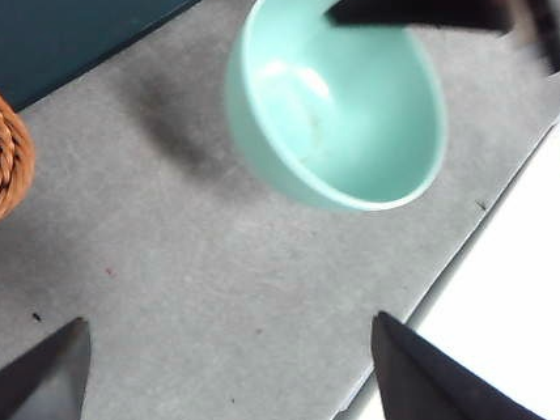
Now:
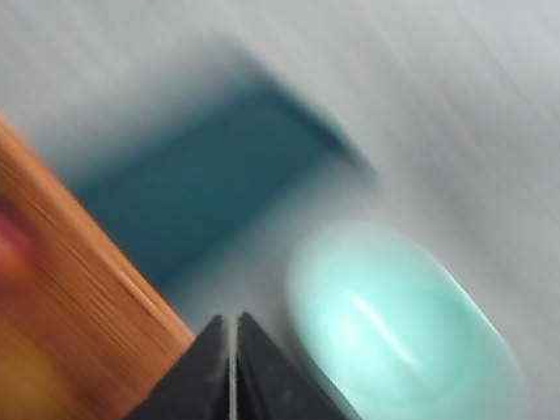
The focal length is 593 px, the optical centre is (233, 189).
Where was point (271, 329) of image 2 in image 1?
[139, 136]
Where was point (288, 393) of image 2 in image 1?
on the gripper
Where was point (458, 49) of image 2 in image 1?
out of view
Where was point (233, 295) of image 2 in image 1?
[95, 94]
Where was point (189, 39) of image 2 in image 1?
out of view
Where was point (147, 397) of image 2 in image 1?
on the gripper
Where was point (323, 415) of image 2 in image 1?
on the gripper
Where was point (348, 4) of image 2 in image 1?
out of view
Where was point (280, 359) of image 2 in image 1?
on the gripper
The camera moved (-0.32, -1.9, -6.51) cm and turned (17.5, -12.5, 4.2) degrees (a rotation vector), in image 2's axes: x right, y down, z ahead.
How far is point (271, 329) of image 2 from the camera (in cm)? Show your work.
Match in image 1: (139, 136)
Lens distortion: small
Corrected for the turn = (139, 136) rotated by (-17.5, 12.5, -4.2) degrees = (273, 322)
Parallax in y = 322 - 329 = -7 px, too small to triangulate
Estimated depth ~ 42.5 cm
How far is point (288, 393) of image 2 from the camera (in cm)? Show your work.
Match in image 1: it moves with the camera, so can't triangulate
Estimated depth ~ 8.8 cm
